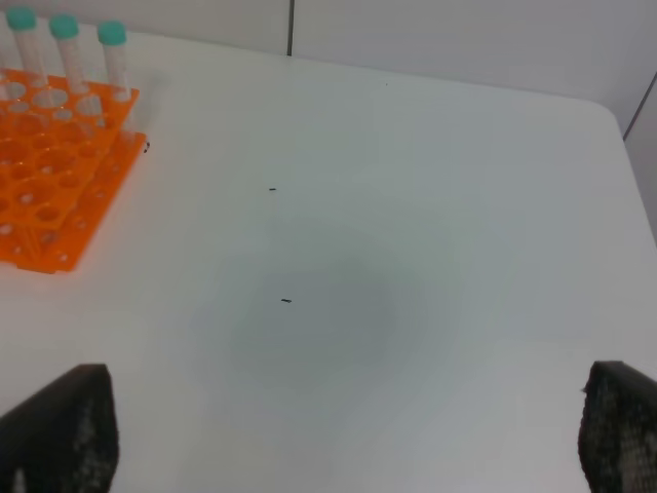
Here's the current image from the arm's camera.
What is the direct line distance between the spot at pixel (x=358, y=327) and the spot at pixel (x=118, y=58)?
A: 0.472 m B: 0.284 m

B

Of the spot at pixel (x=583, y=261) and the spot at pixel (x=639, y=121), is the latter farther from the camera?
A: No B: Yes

B

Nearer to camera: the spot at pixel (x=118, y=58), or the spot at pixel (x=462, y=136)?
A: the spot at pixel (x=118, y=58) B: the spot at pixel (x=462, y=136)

A

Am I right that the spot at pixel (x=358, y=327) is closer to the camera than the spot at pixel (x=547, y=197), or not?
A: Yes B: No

A

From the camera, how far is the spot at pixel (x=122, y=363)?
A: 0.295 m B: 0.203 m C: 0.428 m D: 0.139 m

C

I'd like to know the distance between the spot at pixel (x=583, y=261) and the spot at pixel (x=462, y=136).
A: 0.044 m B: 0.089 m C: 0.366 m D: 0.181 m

D

